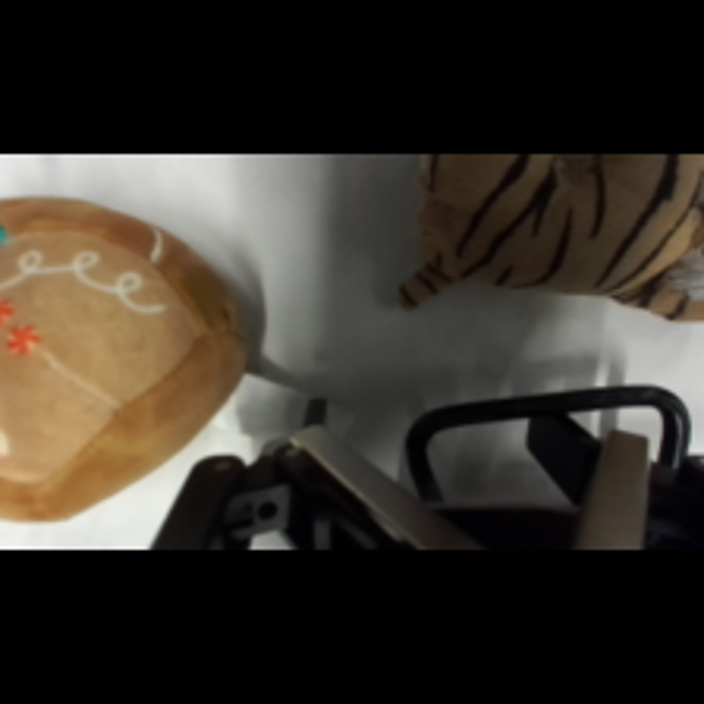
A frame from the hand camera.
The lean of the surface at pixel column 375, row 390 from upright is 90 deg.
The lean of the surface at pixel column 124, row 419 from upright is 51 deg.
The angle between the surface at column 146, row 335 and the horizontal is 43 deg.
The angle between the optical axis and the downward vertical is 9 deg.
